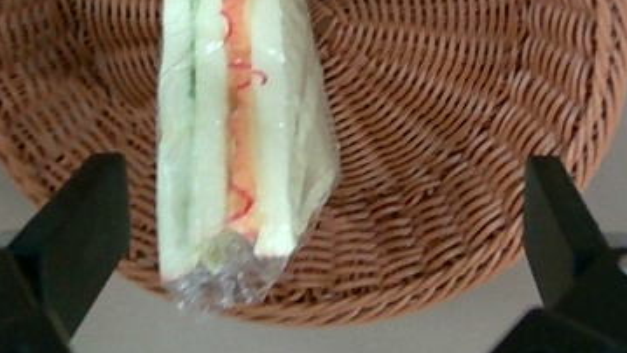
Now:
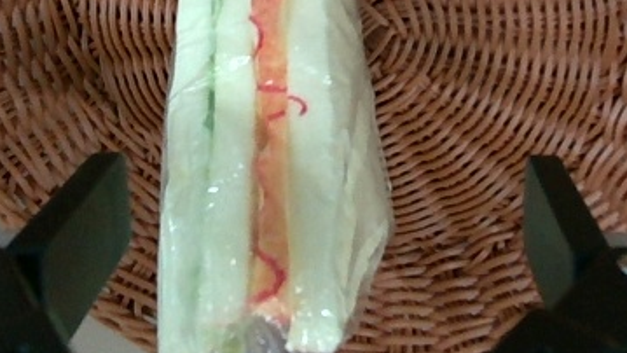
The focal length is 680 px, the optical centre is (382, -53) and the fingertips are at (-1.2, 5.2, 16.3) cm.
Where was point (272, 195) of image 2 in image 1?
[242, 143]
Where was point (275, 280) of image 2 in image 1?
[245, 204]
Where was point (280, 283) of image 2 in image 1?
[249, 207]
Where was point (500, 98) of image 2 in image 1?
[425, 71]
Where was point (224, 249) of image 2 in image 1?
[207, 183]
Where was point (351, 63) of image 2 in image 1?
[302, 46]
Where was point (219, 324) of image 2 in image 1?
[204, 237]
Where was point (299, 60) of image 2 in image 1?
[260, 43]
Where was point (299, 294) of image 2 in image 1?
[263, 213]
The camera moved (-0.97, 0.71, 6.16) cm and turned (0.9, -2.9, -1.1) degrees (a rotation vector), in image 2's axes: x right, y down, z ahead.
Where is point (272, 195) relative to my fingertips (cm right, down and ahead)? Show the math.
Same point in image 1: (242, 143)
Lens distortion: small
With the camera's turn undone = (242, 143) rotated by (-0.9, 2.9, 1.1) degrees = (273, 150)
Shift in y = 150 - 195 = -45 px
Pixels from centre = 150 - (-53) = 203 px
Depth = (focal length * move down - pixels from centre * move ahead) / shift = (680 * 0.71 - 203 * 6.16) / (-45) = (482.8 - 1250.48) / (-45) = -767.68 / (-45) = 17.1 cm
Right of the camera = (x - centre x) * depth / focal length = (272 - 382) * 17.1 / 680 = -2.8 cm
Down from the camera = (y - centre y) * depth / focal length = (195 - (-53)) * 17.1 / 680 = 6.2 cm
From the fingertips = (right, down, depth) - fingertips = (-2.8, 6.2, 17.1) - (-1.2, 5.2, 16.3) = (-1.6, 1.0, 0.8) cm
Between the fingers? maybe
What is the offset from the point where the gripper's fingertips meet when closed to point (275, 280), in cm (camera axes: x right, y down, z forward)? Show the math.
Same point in image 1: (245, 204)
Lens distortion: small
With the camera's turn undone = (245, 204) rotated by (-0.9, 2.9, 1.1) degrees = (275, 212)
Shift in y = 212 - 280 = -68 px
Pixels from centre = 212 - (-53) = 265 px
Depth = (focal length * move down - pixels from centre * move ahead) / shift = (680 * 0.71 - 265 * 6.16) / (-68) = (482.8 - 1632.4) / (-68) = -1149.6 / (-68) = 16.9 cm
Right of the camera = (x - centre x) * depth / focal length = (275 - 382) * 16.9 / 680 = -2.7 cm
Down from the camera = (y - centre y) * depth / focal length = (280 - (-53)) * 16.9 / 680 = 8.3 cm
From the fingertips = (right, down, depth) - fingertips = (-2.7, 8.3, 16.9) - (-1.2, 5.2, 16.3) = (-1.5, 3.1, 0.6) cm
Between the fingers? no
